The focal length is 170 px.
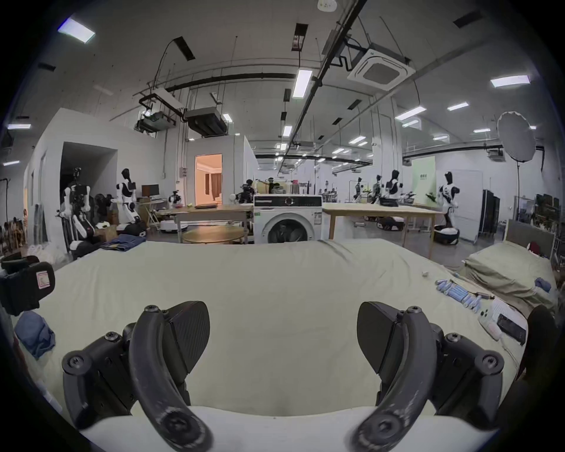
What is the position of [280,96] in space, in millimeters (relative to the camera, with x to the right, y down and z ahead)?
(-80, -5661, 5909)

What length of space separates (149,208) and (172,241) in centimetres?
178.0

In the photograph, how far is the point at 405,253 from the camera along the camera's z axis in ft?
2.500

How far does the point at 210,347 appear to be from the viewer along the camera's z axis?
0.264 metres

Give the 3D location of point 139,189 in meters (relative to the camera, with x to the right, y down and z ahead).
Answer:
(-4.426, -1.132, 3.884)

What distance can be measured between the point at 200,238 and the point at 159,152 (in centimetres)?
547.6

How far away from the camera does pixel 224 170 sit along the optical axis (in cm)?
582.9

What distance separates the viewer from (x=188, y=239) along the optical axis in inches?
59.36

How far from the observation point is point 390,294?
17.06 inches

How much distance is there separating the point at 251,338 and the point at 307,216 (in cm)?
117.6

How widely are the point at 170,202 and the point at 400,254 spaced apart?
3.974 m

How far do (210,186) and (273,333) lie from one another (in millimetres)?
6989

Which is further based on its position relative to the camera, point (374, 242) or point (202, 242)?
point (202, 242)

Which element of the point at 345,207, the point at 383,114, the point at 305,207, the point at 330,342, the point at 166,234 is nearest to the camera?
the point at 330,342

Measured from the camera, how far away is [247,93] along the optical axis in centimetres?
545.9

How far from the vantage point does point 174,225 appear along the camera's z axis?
326.2 cm

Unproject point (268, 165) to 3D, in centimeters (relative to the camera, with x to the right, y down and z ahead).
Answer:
(-69.5, -296.8, 784.2)

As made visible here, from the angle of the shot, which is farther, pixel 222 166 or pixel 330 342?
pixel 222 166

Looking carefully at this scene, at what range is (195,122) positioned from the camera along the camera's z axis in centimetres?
421.0

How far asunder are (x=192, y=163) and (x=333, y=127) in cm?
744.5

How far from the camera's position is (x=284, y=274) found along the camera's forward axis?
0.601 meters

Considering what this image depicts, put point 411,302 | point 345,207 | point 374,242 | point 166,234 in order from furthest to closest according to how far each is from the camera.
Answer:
point 166,234 > point 345,207 > point 374,242 > point 411,302

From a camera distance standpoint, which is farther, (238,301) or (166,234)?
(166,234)
